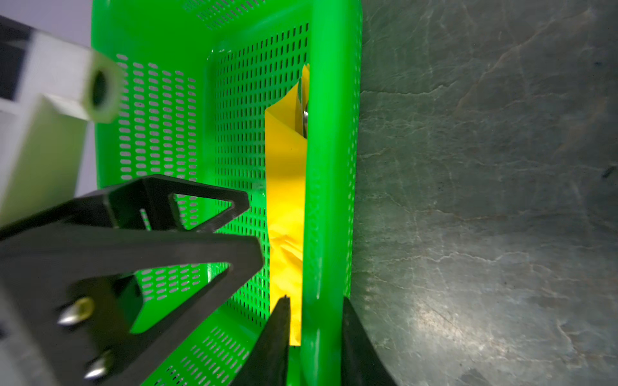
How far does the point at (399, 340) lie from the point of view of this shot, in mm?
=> 155 millimeters
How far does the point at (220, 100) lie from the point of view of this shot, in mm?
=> 243 millimeters
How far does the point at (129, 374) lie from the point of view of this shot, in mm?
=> 79 millimeters
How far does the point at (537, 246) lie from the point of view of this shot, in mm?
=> 113 millimeters
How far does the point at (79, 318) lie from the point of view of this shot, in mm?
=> 72 millimeters
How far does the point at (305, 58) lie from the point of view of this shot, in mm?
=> 179 millimeters
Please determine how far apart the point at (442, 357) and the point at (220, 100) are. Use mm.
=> 289 millimeters
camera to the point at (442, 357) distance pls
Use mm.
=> 141 millimeters
